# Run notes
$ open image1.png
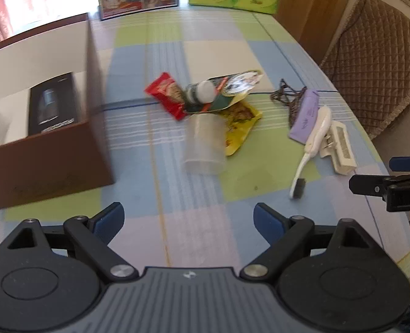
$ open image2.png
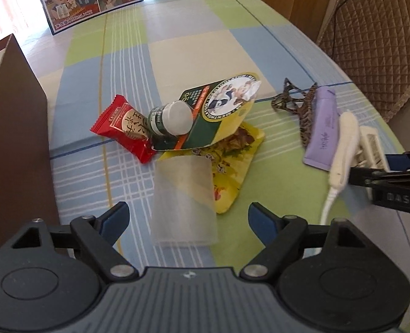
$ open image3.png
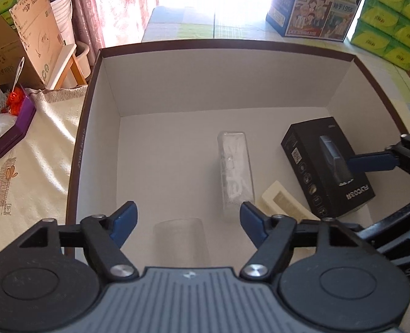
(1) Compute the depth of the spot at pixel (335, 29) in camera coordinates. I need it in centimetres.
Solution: about 43.3 cm
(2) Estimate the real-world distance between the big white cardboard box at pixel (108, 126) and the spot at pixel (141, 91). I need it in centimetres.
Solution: about 6.3 cm
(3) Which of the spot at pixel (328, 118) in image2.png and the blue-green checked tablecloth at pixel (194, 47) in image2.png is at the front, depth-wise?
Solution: the spot at pixel (328, 118) in image2.png
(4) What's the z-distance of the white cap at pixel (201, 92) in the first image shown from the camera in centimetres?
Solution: about 29.4 cm
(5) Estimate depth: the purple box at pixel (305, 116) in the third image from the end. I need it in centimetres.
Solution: about 32.8 cm
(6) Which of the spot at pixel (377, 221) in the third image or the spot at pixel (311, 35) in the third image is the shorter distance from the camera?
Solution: the spot at pixel (377, 221) in the third image
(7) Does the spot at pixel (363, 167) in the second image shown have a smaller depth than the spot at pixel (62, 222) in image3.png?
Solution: yes
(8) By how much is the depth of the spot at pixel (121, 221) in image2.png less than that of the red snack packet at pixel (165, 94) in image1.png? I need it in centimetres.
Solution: 17.9 cm
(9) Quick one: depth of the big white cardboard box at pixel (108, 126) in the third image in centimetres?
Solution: about 23.1 cm
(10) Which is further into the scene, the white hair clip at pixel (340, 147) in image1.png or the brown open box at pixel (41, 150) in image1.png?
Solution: the white hair clip
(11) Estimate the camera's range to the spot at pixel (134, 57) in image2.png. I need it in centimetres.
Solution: about 29.8 cm
